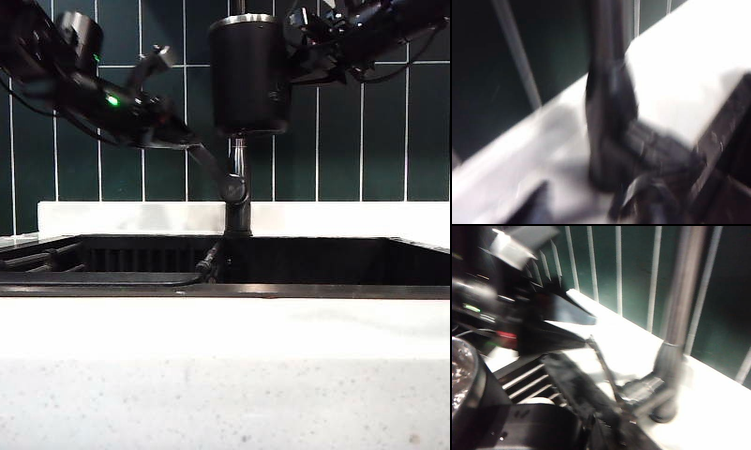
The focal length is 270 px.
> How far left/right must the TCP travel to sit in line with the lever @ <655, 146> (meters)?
0.026 meters to the right
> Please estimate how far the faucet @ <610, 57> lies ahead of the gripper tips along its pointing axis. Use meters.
0.076 meters
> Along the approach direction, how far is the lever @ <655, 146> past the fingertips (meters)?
0.066 meters
